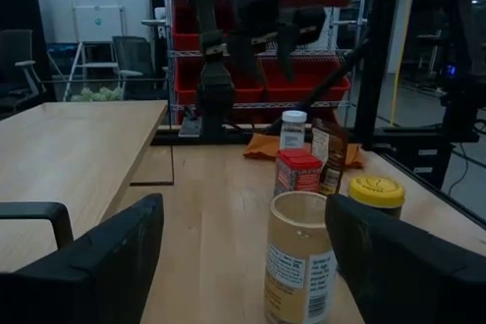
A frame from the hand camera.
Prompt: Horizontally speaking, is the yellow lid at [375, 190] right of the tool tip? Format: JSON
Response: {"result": true}

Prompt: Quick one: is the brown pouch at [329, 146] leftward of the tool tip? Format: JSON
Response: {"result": false}

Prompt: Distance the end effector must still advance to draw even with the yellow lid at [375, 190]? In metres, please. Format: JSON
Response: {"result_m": 0.169}

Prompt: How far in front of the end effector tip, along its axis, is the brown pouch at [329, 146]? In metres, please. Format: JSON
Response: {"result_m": 0.337}

